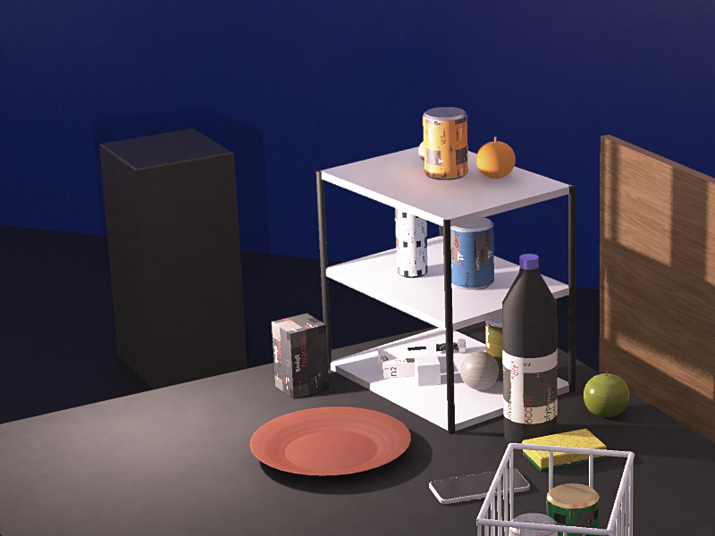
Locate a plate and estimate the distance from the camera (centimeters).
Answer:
[330,440], 318.1 centimeters

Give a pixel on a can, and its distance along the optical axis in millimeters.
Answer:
(445,143), 3248 millimeters

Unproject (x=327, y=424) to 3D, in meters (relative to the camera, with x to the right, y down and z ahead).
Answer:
(-0.050, 0.262, 3.230)

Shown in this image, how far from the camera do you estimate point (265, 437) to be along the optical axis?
317.4cm

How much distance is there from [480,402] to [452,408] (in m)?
0.112

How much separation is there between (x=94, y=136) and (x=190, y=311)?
1314mm

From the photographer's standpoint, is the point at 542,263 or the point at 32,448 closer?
the point at 32,448

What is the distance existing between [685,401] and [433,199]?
0.748 meters

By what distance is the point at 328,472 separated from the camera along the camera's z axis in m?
3.063

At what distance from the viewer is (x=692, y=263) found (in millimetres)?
3508

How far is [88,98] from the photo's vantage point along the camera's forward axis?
6212 mm

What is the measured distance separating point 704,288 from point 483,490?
2.406ft

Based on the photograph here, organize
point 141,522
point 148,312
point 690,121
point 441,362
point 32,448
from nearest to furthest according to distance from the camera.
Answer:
point 141,522 → point 32,448 → point 441,362 → point 148,312 → point 690,121

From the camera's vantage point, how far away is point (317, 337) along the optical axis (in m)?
3.345

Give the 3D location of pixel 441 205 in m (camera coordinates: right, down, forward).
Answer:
(0.138, -0.103, 3.149)

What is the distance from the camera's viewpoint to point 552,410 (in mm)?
3137

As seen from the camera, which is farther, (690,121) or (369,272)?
(690,121)

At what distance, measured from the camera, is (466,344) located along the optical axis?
11.574ft

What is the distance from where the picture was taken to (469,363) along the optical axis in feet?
10.835
